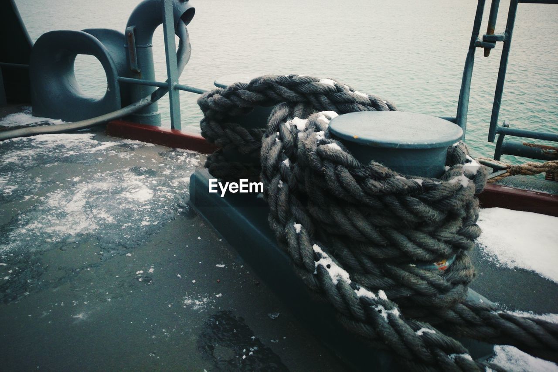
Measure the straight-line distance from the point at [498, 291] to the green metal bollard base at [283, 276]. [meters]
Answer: 0.63 meters
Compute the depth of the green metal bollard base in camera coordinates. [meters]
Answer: 1.56 meters
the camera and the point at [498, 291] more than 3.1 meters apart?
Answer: No
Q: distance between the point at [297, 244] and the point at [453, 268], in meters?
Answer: 0.37 meters
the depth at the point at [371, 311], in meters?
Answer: 1.27 meters
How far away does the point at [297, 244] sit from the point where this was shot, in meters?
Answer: 1.38 meters
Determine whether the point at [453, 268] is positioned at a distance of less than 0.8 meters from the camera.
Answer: No
